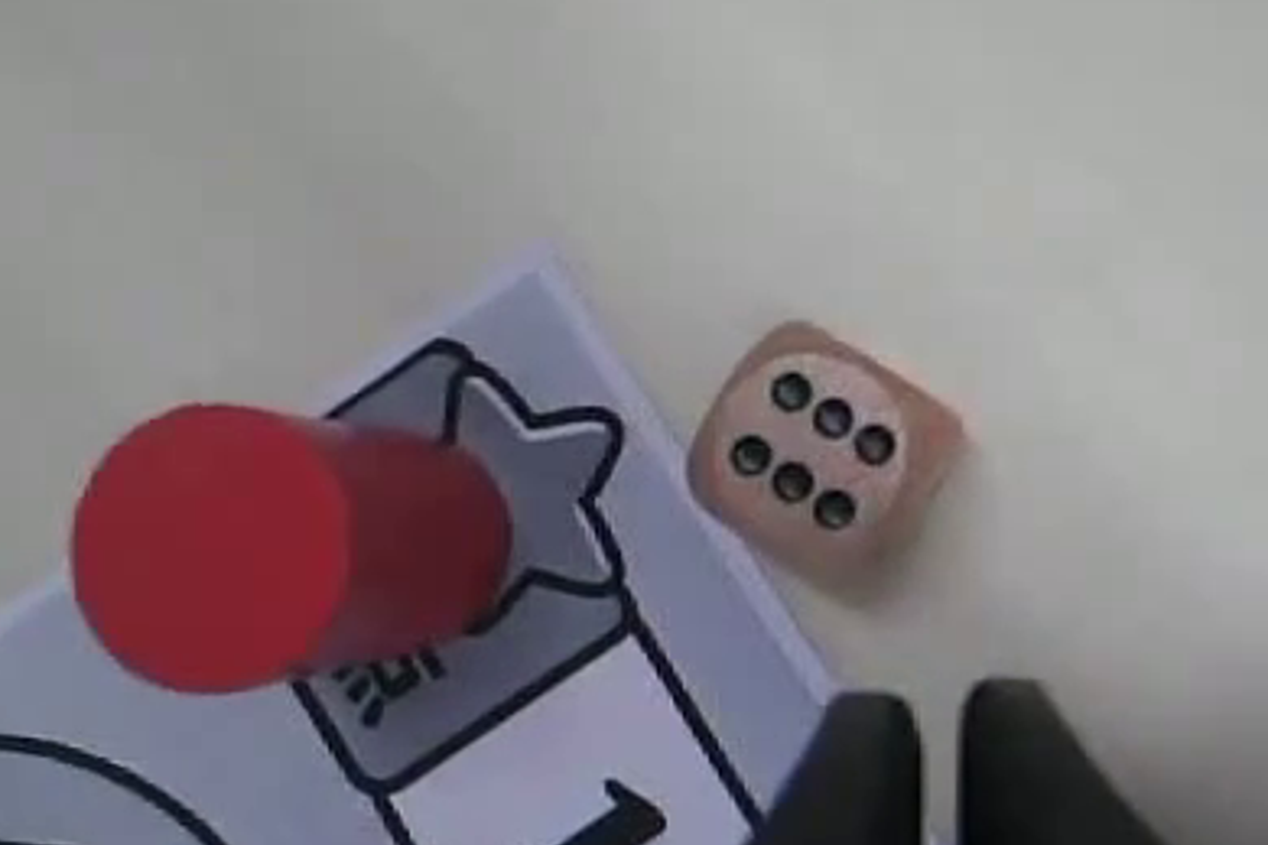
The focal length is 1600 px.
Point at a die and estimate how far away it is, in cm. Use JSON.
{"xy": [824, 456], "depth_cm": 20.6}
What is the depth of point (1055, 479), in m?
0.233
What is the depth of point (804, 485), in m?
0.208
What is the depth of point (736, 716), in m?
0.234
